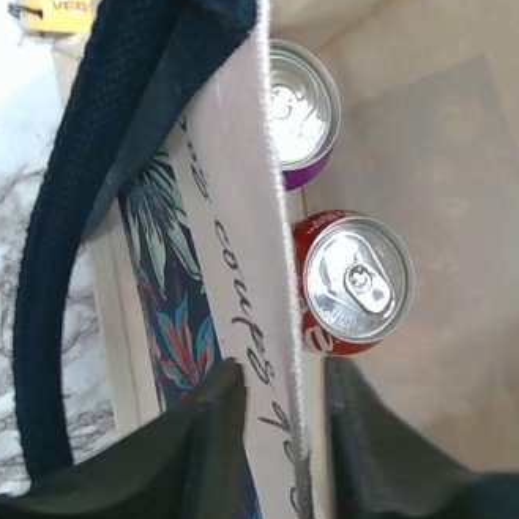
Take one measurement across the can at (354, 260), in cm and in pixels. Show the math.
Physical span ≈ 6.0 cm
Edges: (350, 211), (362, 351)
Apparent span = √((362 − 350)² + (351 − 211)²) = 141 px
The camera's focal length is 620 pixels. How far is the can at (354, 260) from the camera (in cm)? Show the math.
Distance = focal length × physical span / apparent span = 620 × 6.0 / 141 = 26.4 cm
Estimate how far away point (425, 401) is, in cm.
32.6
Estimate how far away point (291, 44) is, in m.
0.258
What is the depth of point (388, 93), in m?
0.297
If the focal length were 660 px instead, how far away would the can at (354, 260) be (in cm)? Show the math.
Distance = focal length × physical span / apparent span = 660 × 6.0 / 141 = 28.1 cm
